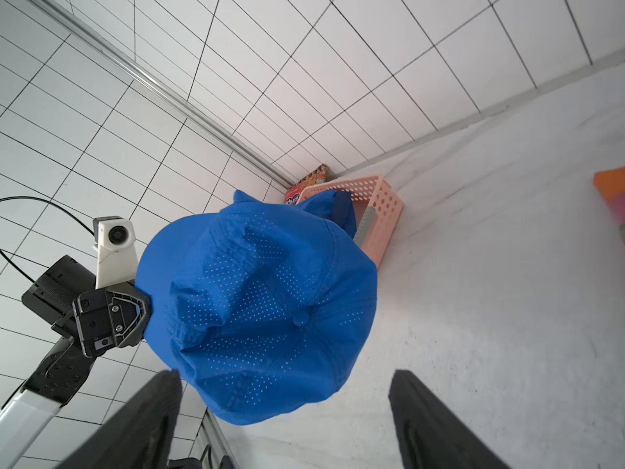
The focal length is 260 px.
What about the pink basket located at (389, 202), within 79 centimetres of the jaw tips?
yep

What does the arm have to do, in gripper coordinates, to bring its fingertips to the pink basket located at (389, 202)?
18.8 centimetres to the right, 7.6 centimetres down, 39.0 centimetres forward

